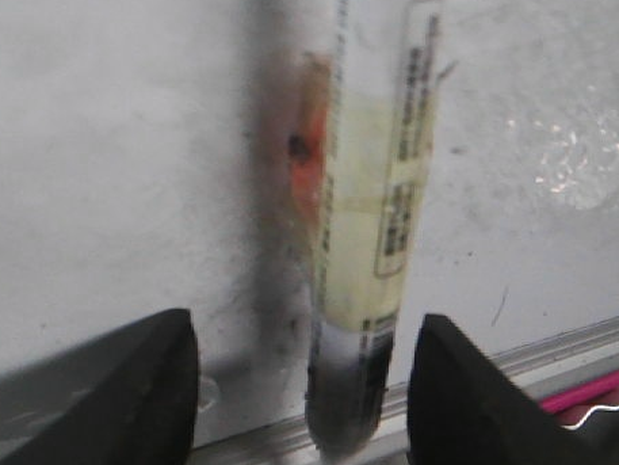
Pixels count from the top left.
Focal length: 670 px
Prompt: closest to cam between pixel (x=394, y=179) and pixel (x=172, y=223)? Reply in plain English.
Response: Pixel (x=394, y=179) is closer.

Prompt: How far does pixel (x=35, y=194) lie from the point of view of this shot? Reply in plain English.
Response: About 10.1 cm.

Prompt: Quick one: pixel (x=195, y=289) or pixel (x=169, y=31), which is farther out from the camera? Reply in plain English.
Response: Pixel (x=195, y=289) lies farther out.

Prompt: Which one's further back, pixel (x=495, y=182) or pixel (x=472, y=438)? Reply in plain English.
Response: Farther: pixel (x=495, y=182)

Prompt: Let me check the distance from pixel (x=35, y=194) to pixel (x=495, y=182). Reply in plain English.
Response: I'd say 10.2 cm.

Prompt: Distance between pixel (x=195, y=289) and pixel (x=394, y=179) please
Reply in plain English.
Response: I get 5.0 cm.

